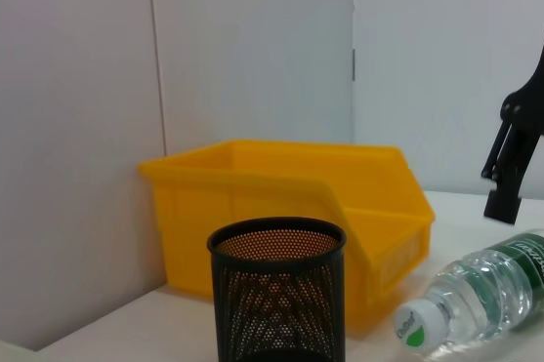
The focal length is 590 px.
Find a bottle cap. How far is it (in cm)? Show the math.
Position in the image: (421, 325)
Opposite edges: (405, 303), (435, 348)
Span in the image = √((435 - 405)² + (348 - 303)²) = 54 px
Real span ≈ 3.4 cm
Depth = focal length × real span / span in the image = 590 × 3.4 / 54 = 37.1 cm
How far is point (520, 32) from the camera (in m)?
0.75
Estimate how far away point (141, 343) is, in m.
0.45
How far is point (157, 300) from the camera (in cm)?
53.0
